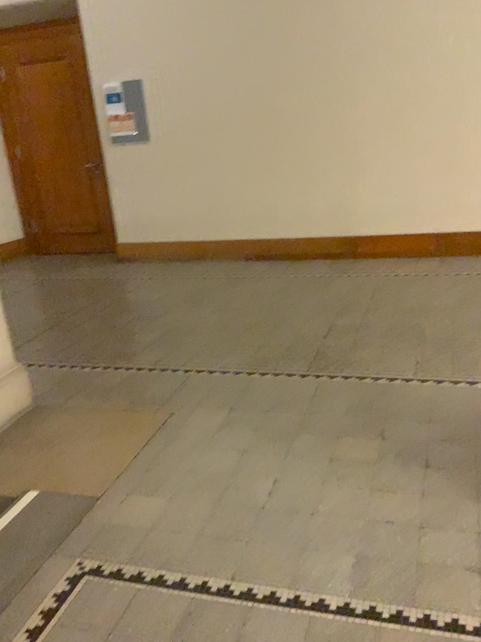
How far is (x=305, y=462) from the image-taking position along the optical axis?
2.87m

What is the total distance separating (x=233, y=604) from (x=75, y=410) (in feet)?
5.94

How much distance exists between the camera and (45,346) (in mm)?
4591

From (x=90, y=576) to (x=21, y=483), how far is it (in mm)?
806

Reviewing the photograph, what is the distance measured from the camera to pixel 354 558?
88.4 inches

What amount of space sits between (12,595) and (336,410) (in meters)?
1.73

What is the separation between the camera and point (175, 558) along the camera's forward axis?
233 centimetres

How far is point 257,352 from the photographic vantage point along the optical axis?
13.5ft

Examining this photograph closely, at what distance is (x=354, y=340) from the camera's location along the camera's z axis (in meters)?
4.14

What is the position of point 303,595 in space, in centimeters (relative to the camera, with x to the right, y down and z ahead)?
(20, 89, 210)

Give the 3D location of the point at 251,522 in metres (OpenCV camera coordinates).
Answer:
(0.04, 0.77, 2.49)

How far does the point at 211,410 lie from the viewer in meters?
3.44

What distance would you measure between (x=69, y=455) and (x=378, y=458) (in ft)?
4.78

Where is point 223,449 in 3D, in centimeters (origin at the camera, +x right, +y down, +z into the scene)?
(-8, 60, 304)

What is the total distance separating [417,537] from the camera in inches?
91.3

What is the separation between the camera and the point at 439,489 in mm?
2576
